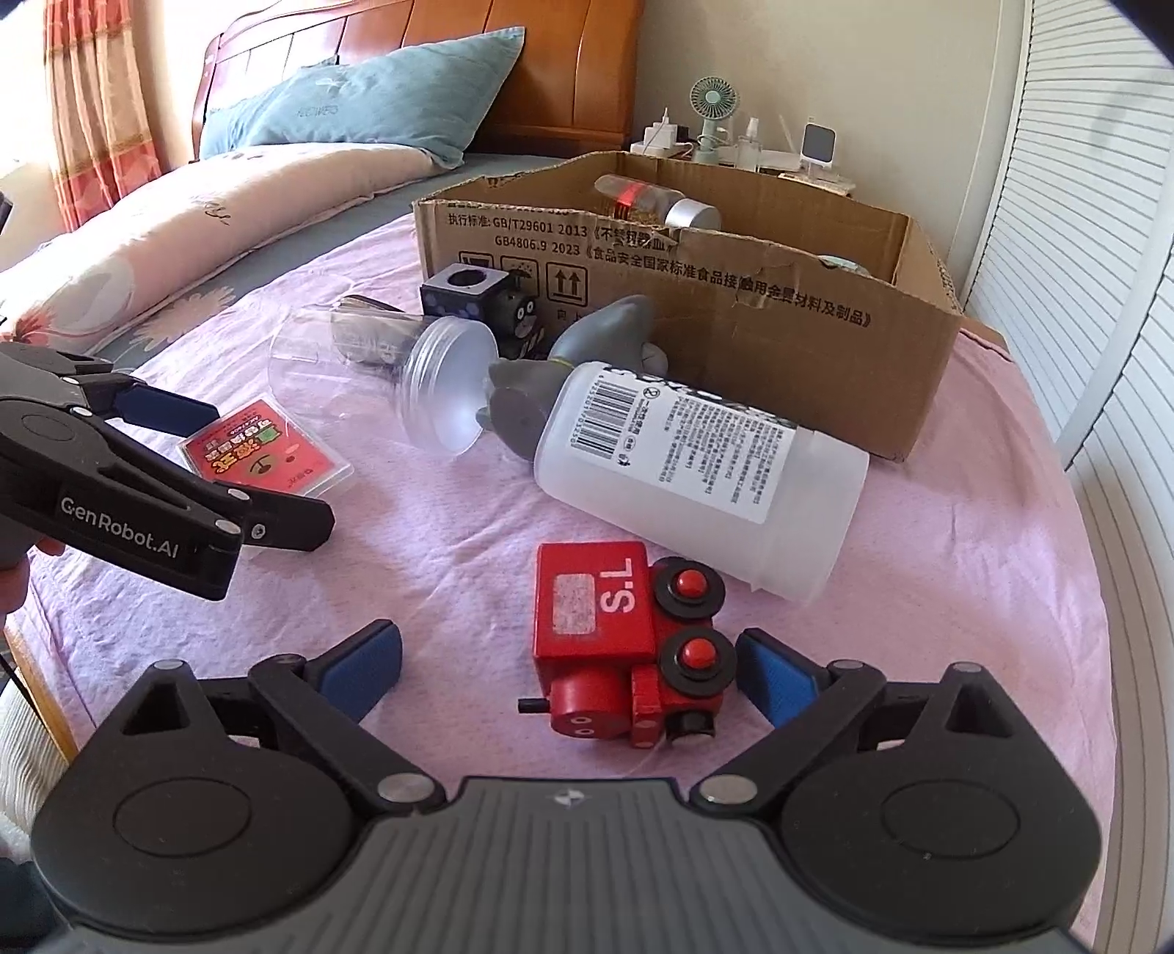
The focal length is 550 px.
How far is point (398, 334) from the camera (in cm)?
18.8
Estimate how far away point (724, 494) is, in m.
0.127
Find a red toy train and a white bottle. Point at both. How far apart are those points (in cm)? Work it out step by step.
Red toy train: at (624, 649), depth ≈ 12.3 cm
White bottle: at (698, 478), depth ≈ 13.0 cm
Difference across the image ≈ 4.4 cm
Depth difference = 13.0 - 12.3 = 0.7 cm
Distance = √(difference across the image² + depth difference²) = √(4.4² + 0.7²) = 4.5 cm
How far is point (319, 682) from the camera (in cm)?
9.3
